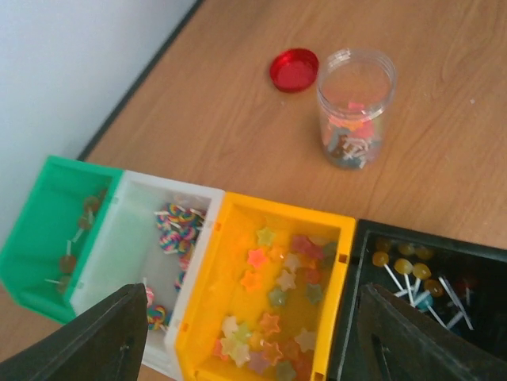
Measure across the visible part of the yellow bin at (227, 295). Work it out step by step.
Real size ≈ 11.8 cm
Edges: (196, 283), (336, 312)
Size in the image = √((336 − 196)² + (312 − 283)²) = 143 px
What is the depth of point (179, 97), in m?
0.454
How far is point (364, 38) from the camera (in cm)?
40.5
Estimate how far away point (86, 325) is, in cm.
6.8
